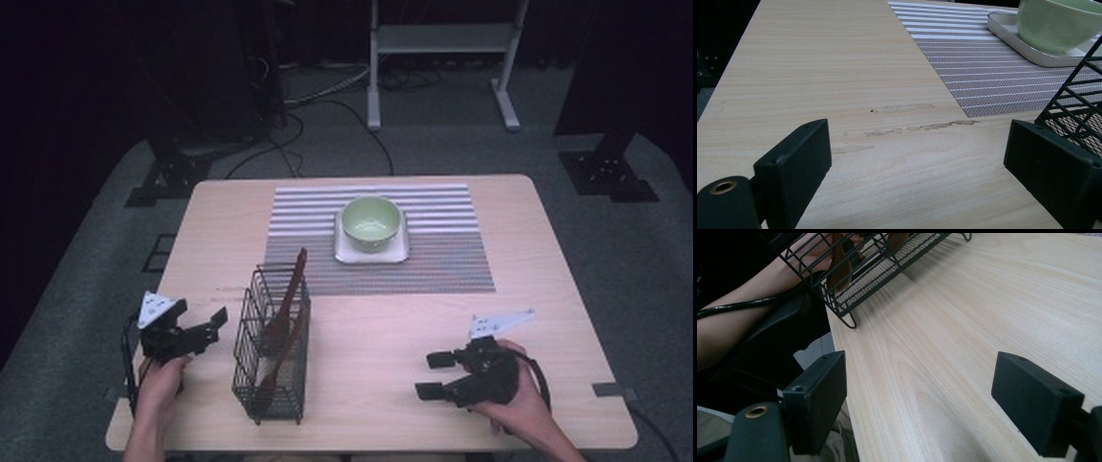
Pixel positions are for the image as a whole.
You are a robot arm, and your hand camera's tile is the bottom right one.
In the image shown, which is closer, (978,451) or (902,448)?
(978,451)

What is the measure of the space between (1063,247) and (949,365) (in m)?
0.150

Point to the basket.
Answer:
(874,267)

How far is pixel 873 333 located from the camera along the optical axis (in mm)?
256

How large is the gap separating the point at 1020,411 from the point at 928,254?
278 millimetres

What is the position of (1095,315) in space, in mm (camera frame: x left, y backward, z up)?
(-132, -139, 21)

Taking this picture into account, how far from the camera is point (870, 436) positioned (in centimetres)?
17.1

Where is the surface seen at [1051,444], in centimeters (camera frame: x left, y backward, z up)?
(-4.9, -6.6, -3.1)

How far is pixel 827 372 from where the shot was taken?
0.078 m

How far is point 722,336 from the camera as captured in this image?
349 mm

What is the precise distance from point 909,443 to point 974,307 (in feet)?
0.439

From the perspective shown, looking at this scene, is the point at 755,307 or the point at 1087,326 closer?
the point at 1087,326

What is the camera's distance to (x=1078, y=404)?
61 mm

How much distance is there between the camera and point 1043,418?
6.8 centimetres

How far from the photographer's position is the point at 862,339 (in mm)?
260

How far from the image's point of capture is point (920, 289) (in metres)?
0.262

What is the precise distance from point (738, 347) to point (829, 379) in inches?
15.41

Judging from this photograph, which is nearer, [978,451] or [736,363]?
[978,451]
